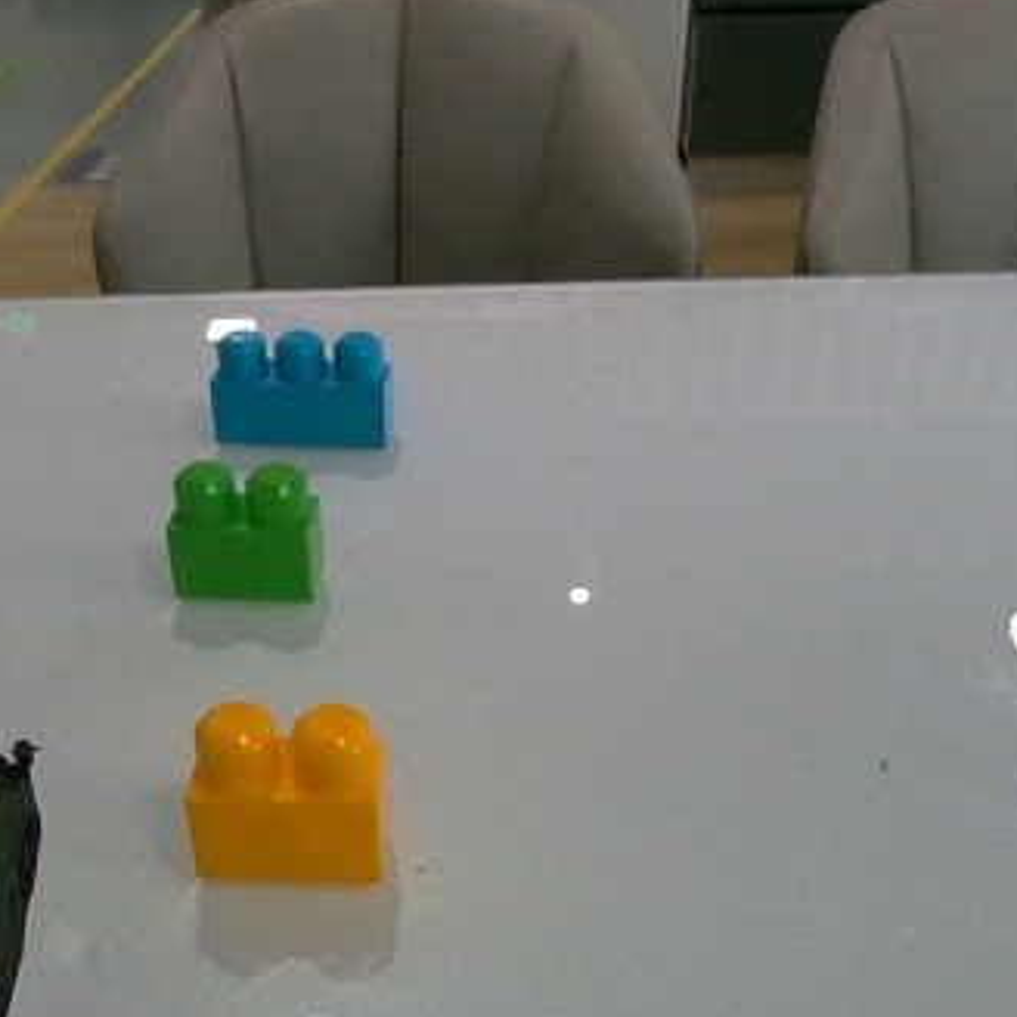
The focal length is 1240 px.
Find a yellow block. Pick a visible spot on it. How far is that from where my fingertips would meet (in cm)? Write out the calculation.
Where the fingertips would meet: at (503, 736), depth ≈ 10.2 cm
Yellow block: at (286, 792), depth ≈ 40.2 cm
Ahead = object depth − fingertip depth = 40.2 − 10.2 = 30.0 cm
Right of the fingertips ≈ -4.4 cm
Down from the fingertips ≈ 8.1 cm
Total distance = √(ahead² + right² + down²) = √(30.0² + (-4.4)² + 8.1²) = 31.4 cm
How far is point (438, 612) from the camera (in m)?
0.551
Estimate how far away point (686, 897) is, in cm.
41.0
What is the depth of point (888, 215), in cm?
102.0
